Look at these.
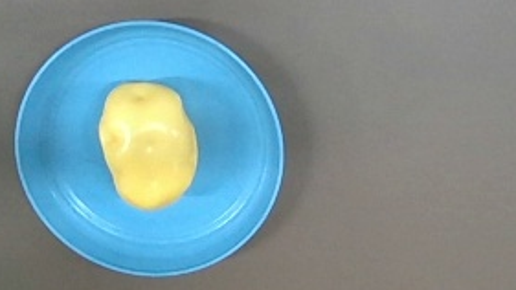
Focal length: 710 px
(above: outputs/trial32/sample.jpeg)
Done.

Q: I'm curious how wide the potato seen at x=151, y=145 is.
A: approx. 6.3cm
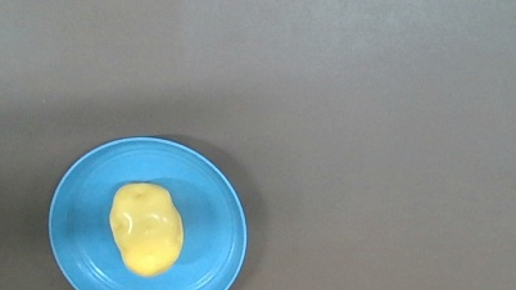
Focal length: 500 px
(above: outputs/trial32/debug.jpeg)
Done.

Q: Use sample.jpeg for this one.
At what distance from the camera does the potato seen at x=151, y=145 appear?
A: approx. 49.2cm
